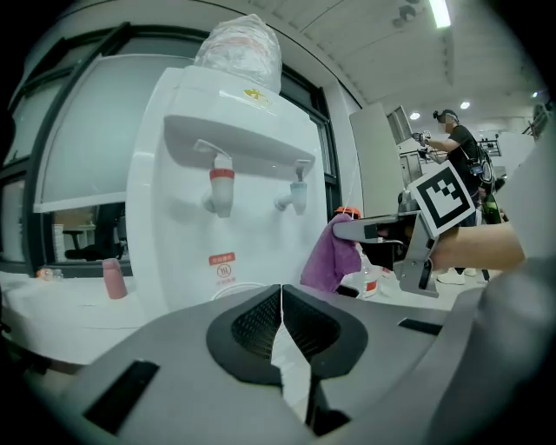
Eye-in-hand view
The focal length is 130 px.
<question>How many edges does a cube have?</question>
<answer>Twelve</answer>
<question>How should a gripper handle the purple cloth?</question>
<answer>Pinch it firmly and keep its loose folds from snagging on anything nearby.</answer>
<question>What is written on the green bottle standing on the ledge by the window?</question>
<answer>The bottle there is pink, not green.</answer>
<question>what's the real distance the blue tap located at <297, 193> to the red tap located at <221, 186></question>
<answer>10.3 centimeters</answer>
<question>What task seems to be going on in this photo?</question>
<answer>Someone seems to be using hand-held grippers and a purple cloth to wipe down a water dispenser.</answer>
